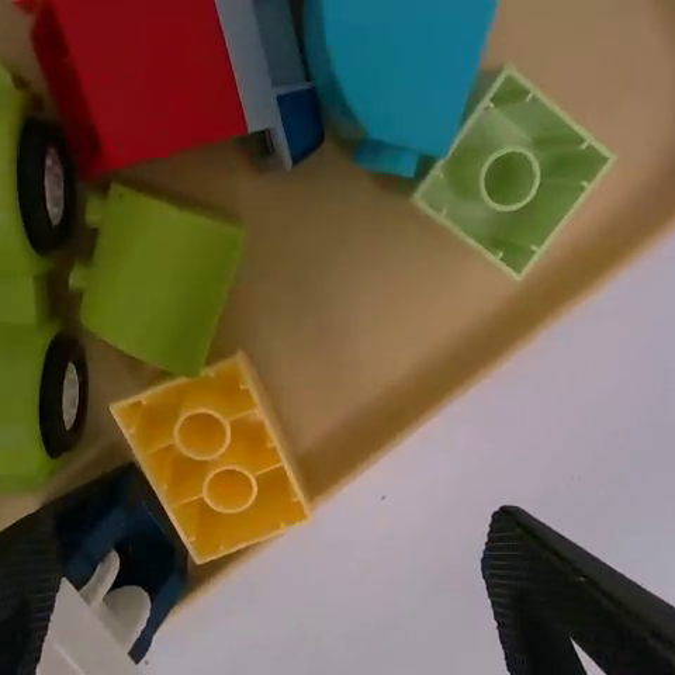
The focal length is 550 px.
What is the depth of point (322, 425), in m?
0.15
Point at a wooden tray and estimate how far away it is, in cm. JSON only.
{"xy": [366, 315], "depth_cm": 14.5}
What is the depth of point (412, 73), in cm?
10.1
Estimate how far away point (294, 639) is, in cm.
18.2
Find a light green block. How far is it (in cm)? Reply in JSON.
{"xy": [522, 165], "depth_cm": 11.6}
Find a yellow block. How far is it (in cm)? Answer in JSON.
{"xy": [204, 436], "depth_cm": 13.1}
